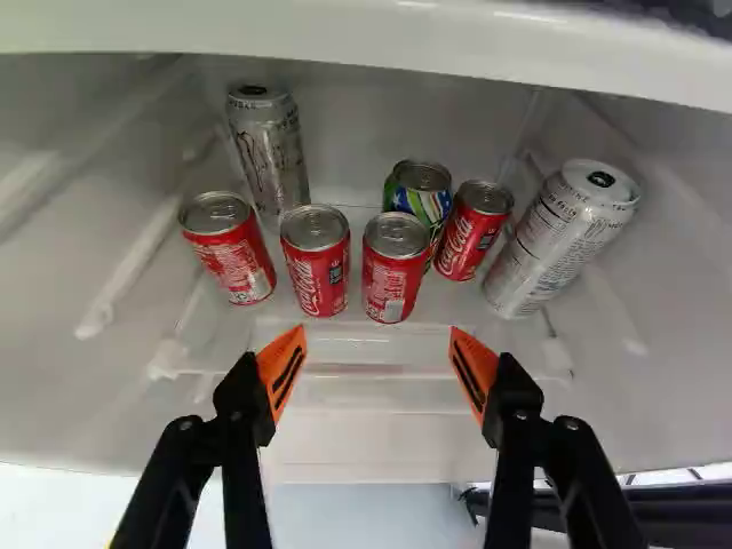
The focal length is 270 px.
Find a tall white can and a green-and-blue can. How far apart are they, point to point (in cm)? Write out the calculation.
Tall white can: at (561, 240), depth ≈ 20.7 cm
Green-and-blue can: at (426, 205), depth ≈ 24.3 cm
Gap across the image ≈ 10.3 cm
Depth gap = 24.3 - 20.7 = 3.6 cm
Total distance = √(gap across the image² + depth gap²) = √(10.3² + 3.6²) = 10.9 cm
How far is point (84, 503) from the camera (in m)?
0.442
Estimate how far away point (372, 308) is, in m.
0.271
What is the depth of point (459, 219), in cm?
26.6
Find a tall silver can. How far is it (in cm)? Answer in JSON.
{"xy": [271, 160], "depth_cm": 26.3}
